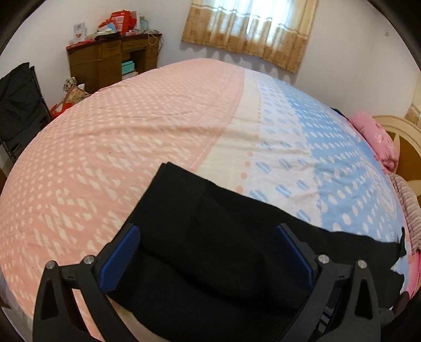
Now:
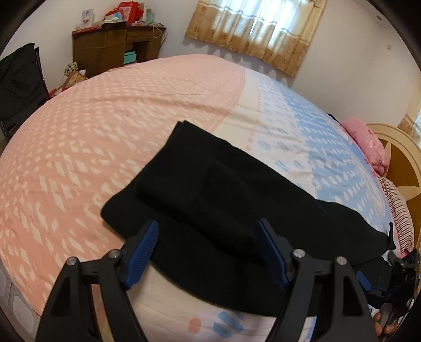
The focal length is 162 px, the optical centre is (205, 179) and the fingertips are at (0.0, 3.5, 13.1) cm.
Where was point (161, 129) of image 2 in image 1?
[144, 168]
